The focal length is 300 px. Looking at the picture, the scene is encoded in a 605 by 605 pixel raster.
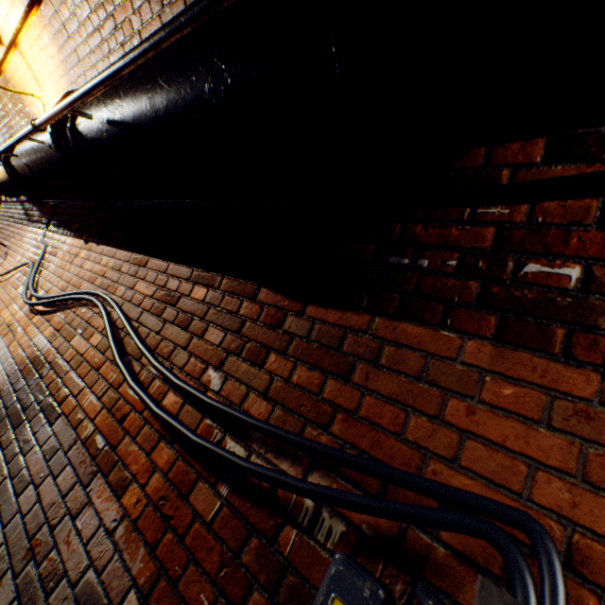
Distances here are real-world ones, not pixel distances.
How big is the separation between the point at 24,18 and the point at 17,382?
3.55 meters

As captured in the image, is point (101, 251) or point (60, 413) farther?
point (101, 251)

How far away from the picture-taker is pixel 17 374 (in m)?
2.34

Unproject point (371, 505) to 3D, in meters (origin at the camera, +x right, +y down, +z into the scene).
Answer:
(0.18, 0.55, 0.82)

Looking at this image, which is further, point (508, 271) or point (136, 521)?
point (136, 521)

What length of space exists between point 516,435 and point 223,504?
96 cm

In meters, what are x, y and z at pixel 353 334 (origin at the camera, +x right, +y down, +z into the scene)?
(0.19, 0.12, 1.16)

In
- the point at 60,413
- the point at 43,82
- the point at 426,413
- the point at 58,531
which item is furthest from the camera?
the point at 43,82

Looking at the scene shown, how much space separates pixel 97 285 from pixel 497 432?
2.96m

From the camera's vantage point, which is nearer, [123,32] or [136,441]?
[136,441]

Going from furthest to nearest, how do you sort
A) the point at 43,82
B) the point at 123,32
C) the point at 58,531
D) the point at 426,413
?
the point at 43,82
the point at 123,32
the point at 58,531
the point at 426,413

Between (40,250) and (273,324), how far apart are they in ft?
14.5

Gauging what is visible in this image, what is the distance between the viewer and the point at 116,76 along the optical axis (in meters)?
0.99

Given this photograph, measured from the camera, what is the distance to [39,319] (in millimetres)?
2805

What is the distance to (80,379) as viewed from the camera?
193cm

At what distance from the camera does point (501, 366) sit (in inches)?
34.3

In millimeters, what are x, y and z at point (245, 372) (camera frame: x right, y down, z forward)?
(-256, 315, 1354)

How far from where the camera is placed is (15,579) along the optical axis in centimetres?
125

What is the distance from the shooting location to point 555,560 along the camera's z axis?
631mm

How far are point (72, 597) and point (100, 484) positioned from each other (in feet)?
1.22

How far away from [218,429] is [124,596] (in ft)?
1.92

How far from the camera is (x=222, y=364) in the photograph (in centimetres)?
145

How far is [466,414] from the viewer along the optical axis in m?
0.87
